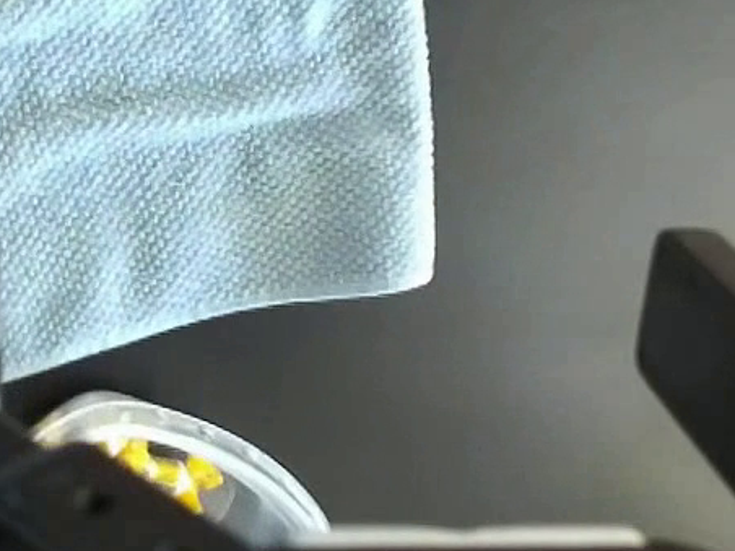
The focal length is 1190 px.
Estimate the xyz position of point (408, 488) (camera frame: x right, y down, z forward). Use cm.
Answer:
(1.9, 11.0, 65.3)

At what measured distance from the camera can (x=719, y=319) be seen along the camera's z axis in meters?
0.155

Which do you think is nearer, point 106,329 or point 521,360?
point 106,329

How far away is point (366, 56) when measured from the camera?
0.521m

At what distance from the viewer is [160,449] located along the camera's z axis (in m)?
0.571

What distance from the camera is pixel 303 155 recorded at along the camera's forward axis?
1.752 ft

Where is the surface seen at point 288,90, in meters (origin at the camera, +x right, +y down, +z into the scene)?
(-0.034, -0.080, 0.517)

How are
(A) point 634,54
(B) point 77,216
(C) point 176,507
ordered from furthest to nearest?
(A) point 634,54
(B) point 77,216
(C) point 176,507

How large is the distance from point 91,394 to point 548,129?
0.247m

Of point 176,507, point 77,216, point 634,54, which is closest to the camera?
point 176,507

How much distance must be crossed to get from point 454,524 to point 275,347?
0.528ft

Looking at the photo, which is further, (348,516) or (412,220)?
(348,516)

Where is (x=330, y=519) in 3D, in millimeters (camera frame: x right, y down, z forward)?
(-21, 126, 644)

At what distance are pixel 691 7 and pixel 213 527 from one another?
53.3 cm

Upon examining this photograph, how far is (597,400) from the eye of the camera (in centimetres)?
67.2

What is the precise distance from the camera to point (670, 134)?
60.9cm

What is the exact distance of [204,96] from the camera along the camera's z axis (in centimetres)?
50.4

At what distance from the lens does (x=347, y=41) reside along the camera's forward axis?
515 mm

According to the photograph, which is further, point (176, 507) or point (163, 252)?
point (163, 252)

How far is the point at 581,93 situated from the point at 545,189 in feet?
0.160

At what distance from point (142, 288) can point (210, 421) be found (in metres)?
0.086

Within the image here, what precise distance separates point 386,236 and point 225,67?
0.115 m

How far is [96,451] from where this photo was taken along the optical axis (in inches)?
3.88
